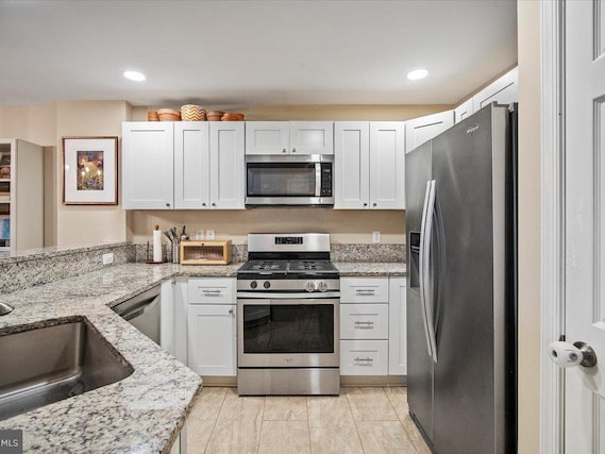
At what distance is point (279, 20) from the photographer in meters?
1.86

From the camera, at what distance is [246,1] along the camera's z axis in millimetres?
1694

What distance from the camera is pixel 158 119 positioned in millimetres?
2931

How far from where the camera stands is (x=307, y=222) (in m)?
3.20

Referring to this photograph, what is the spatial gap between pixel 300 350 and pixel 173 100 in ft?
8.12

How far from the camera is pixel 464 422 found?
4.75ft

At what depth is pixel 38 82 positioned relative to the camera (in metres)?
2.63

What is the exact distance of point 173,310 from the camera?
2.54m

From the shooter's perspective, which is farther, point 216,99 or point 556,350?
point 216,99

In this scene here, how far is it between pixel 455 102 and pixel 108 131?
3.25 meters

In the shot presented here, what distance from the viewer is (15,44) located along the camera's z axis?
81.1 inches

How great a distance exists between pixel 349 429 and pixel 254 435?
0.59 meters

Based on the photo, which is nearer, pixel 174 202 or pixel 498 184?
pixel 498 184

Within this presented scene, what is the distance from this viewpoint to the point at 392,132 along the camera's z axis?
2.90 metres

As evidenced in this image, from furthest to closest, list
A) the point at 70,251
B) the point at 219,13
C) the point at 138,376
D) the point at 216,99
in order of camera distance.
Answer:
the point at 216,99 → the point at 70,251 → the point at 219,13 → the point at 138,376

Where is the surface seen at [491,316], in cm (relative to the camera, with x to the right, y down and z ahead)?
(70, 33, 125)

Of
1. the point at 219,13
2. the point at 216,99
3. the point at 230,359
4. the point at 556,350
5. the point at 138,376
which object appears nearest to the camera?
the point at 138,376

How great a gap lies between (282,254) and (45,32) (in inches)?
90.7

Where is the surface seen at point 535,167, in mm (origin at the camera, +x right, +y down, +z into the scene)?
(729, -187, 1069)

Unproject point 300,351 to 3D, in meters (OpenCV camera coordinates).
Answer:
(-0.02, 0.94, 2.49)

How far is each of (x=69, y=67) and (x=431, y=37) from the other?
8.29ft

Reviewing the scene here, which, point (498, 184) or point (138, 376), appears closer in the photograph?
point (138, 376)

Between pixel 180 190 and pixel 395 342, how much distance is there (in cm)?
221
